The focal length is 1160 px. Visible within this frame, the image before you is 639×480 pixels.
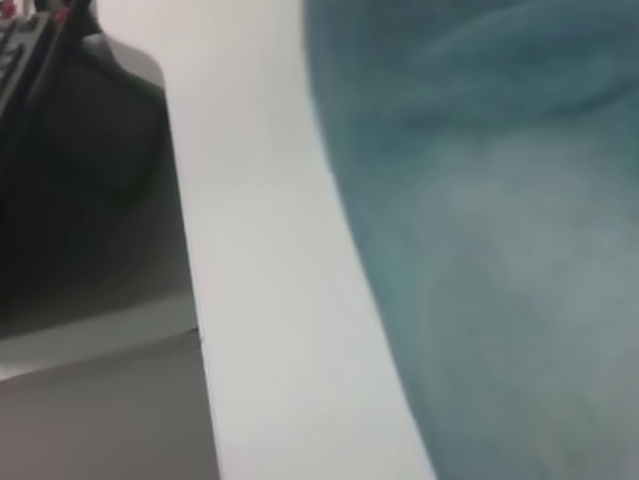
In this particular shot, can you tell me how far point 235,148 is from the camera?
16.88 inches

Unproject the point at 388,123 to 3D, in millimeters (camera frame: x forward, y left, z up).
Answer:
(414, -25, 41)

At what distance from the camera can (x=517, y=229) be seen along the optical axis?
1.154ft

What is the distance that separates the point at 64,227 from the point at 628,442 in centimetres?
55.7

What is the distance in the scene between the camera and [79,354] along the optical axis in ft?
2.35

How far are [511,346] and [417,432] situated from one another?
3.7 centimetres

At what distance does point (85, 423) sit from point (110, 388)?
0.04 m

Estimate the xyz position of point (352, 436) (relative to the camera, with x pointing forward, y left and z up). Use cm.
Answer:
(30.9, -0.9, -5.3)

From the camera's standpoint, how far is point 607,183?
35.2cm

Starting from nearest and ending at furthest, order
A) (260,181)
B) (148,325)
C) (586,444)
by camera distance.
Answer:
(586,444), (260,181), (148,325)

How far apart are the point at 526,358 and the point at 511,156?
0.09m

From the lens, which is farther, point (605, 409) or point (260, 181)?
point (260, 181)

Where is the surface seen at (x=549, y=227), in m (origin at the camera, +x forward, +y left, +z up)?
(0.347, -0.069, 0.004)

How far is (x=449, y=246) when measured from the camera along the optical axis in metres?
0.35

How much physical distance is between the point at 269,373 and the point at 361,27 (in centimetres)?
18.2

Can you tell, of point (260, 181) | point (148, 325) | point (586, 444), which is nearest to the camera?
point (586, 444)

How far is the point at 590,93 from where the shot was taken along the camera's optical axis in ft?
1.26

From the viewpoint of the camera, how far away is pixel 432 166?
389mm

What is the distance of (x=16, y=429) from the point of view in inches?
29.93

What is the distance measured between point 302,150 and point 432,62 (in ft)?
0.20

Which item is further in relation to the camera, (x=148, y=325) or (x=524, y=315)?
(x=148, y=325)

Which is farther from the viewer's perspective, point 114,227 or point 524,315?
point 114,227

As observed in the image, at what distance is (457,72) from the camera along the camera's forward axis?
42.4 cm
